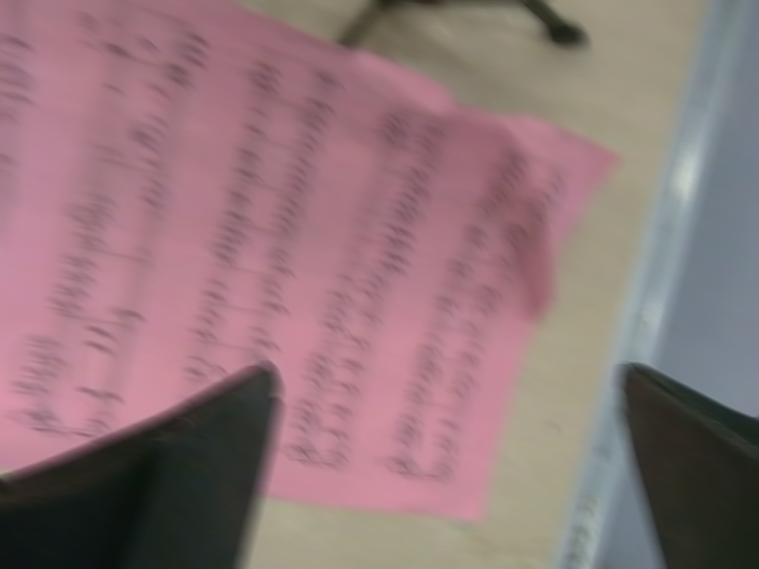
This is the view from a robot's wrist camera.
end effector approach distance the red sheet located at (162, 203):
11.8 centimetres
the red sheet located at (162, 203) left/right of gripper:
Left
